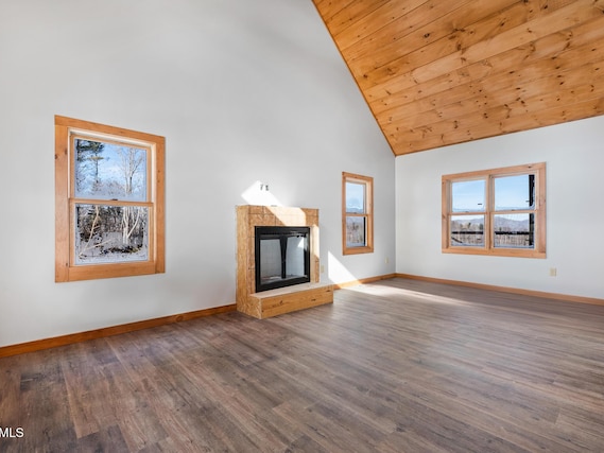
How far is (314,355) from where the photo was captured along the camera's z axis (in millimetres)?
2627

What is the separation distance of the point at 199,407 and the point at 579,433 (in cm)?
206

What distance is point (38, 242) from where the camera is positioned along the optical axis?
9.38 ft

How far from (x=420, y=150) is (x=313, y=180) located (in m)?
2.62

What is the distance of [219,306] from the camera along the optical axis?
13.1 feet

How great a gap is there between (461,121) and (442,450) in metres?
5.17

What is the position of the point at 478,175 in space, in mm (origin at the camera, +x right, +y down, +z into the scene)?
(3123, -903, 5527)

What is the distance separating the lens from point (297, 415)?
5.90ft

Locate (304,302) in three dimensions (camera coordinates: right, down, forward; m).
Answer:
(0.03, 1.00, 4.15)

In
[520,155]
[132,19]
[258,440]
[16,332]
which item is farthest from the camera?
[520,155]

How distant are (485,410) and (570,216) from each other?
13.5ft

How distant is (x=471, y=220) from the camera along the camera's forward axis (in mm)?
5696

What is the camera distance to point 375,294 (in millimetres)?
4994

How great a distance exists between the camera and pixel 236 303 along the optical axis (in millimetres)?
4123

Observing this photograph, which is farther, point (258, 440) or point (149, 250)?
point (149, 250)

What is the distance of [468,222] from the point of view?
5736 millimetres

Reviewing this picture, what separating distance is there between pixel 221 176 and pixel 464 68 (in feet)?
12.2

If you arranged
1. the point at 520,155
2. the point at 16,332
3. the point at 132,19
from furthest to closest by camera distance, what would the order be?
the point at 520,155 → the point at 132,19 → the point at 16,332

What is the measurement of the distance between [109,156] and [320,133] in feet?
10.1

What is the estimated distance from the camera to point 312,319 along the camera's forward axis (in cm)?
365

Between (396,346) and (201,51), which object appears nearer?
(396,346)

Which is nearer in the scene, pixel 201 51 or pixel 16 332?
pixel 16 332

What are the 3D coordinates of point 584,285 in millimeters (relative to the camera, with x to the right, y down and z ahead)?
(4012, 844, 4405)
